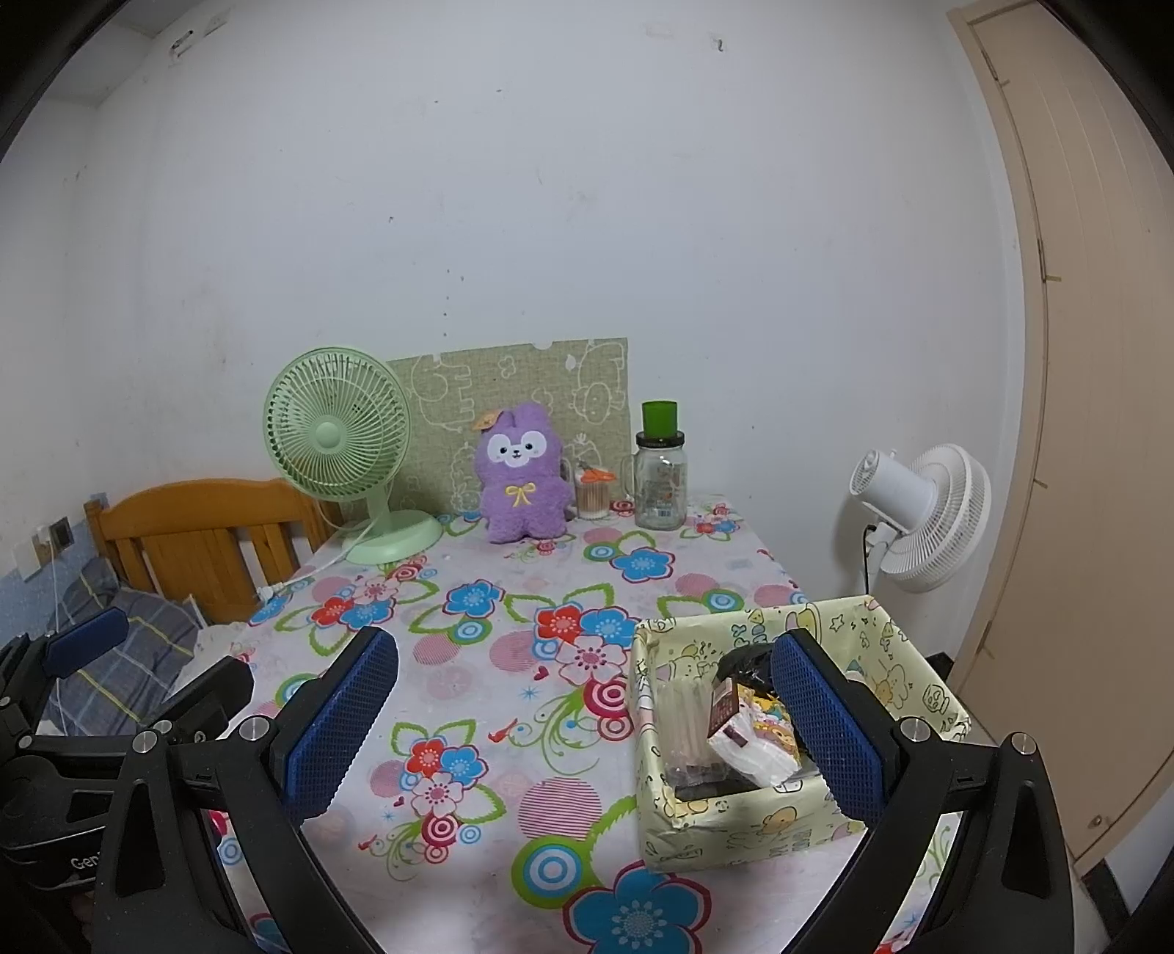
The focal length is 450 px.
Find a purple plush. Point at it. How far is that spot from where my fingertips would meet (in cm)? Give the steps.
Where the fingertips would meet: pixel (587, 627), depth ~ 12.9 cm
Purple plush: pixel (519, 452), depth ~ 67.9 cm
Ahead = object depth - fingertip depth = 67.9 - 12.9 = 55.0 cm
Right of the fingertips ~ -9.7 cm
Down from the fingertips ~ -11.3 cm
Distance = sqrt(ahead**2 + right**2 + down**2) = sqrt(55.0**2 + (-9.7)**2 + (-11.3)**2) = 57.0 cm
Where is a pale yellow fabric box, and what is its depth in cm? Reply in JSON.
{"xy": [792, 816], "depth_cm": 16.4}
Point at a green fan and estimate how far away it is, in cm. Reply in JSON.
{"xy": [336, 409], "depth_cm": 51.1}
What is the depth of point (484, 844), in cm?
23.5
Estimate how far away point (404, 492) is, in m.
0.79
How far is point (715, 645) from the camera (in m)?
0.31
